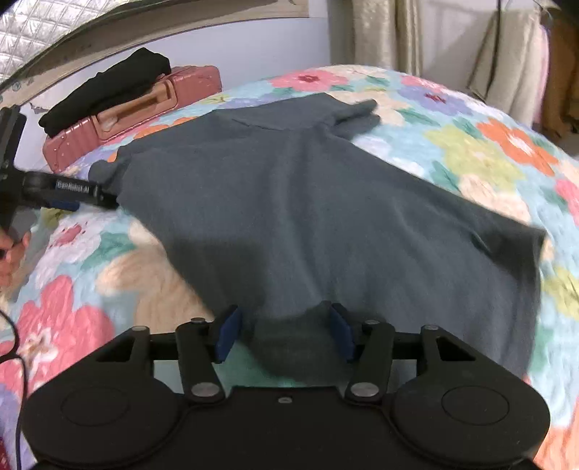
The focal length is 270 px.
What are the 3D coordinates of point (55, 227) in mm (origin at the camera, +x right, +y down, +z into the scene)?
(-307, -33, 264)

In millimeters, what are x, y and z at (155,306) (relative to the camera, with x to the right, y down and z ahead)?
(-91, 39, 173)

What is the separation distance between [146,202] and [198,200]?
0.06m

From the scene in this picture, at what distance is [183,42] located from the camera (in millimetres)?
622

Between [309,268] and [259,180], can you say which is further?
[259,180]

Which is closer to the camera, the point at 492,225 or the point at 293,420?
the point at 293,420

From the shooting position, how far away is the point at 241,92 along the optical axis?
46.8cm

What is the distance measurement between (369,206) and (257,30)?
96.7cm

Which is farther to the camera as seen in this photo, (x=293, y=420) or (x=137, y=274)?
(x=137, y=274)

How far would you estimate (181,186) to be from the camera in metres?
0.24

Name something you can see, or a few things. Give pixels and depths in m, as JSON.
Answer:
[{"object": "dark grey T-shirt", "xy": [326, 202], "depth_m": 0.210}, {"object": "floral bedspread", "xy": [480, 158], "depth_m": 0.280}]

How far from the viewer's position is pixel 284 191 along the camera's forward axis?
21.9cm

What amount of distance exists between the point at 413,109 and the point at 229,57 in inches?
28.46

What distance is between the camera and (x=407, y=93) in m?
0.43

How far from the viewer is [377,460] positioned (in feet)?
0.12

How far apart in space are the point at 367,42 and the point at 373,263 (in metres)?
1.03

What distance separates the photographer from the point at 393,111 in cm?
36.7

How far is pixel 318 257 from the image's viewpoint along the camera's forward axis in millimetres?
178
